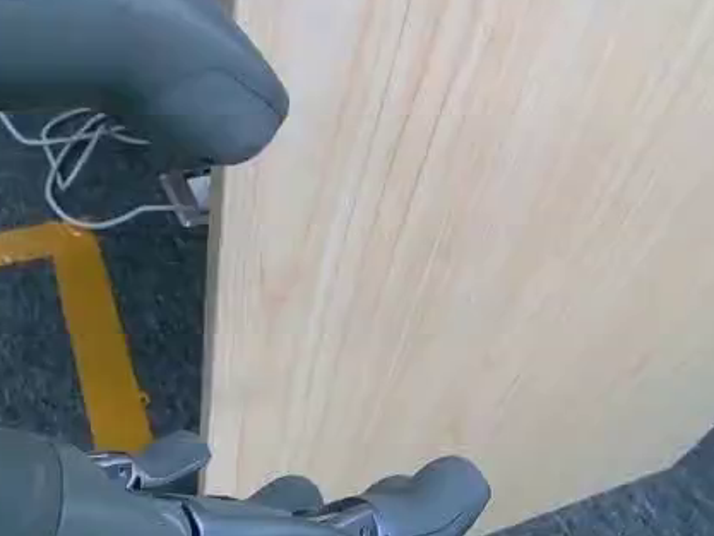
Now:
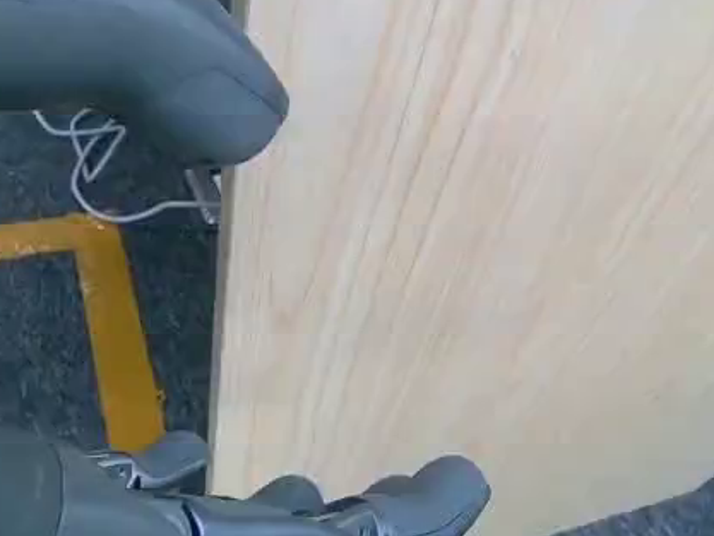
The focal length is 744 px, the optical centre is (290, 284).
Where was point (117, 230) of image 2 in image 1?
[93, 236]
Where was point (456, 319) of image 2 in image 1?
[439, 296]
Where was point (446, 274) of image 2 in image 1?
[428, 251]
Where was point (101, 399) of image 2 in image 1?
[86, 404]
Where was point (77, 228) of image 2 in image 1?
[54, 236]
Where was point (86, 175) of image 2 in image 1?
[60, 183]
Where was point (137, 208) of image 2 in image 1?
[113, 213]
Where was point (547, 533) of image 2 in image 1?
[531, 514]
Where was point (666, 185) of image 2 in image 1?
[633, 158]
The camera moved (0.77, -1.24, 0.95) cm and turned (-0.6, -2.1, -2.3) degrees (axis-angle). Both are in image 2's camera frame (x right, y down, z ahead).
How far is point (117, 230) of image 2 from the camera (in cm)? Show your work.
In image 1: (93, 236)
Lens distortion: small
Without the rotation = (93, 236) rotated by (0.6, 2.1, 2.3) degrees = (124, 221)
Shift in y = 221 - 230 = -9 px, too small to triangulate
Estimated depth ≈ 102.3 cm
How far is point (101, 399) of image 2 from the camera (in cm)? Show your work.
In image 1: (86, 404)
Lens distortion: small
Without the rotation = (86, 404) rotated by (0.6, 2.1, 2.3) degrees = (111, 387)
Shift in y = 387 - 399 = -12 px
Pixels from centre = 387 - 284 = 103 px
Depth = (focal length × move down - pixels from centre × move ahead) / shift = (744 × (-1.24) - 103 × 0.95) / (-12) = (-922.56 - 97.85) / (-12) = -1020.41 / (-12) = 85.0 cm
